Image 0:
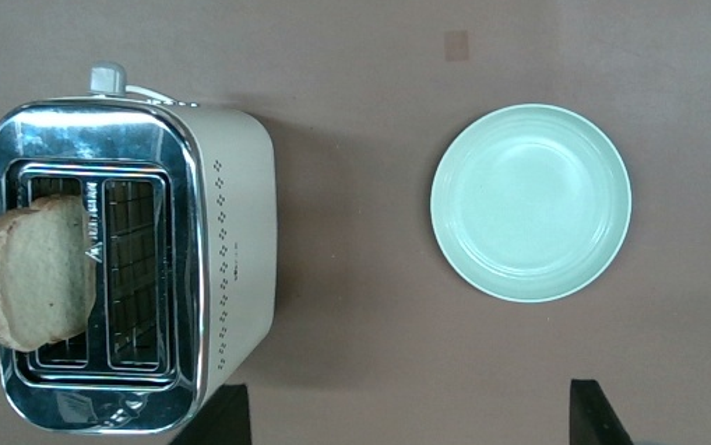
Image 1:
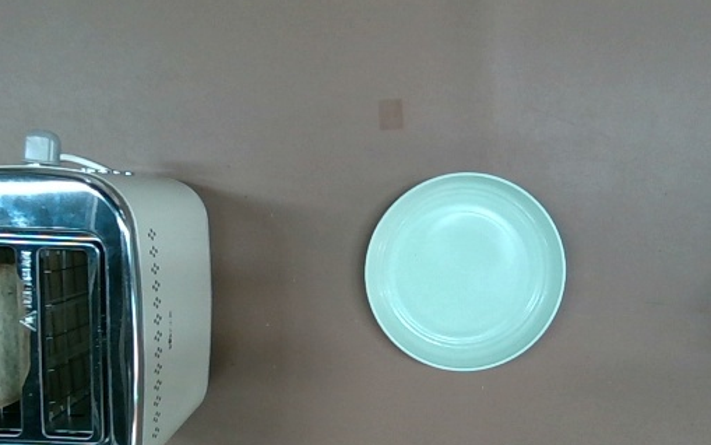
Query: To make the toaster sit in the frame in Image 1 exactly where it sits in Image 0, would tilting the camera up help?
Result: no
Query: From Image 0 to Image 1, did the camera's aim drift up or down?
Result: up
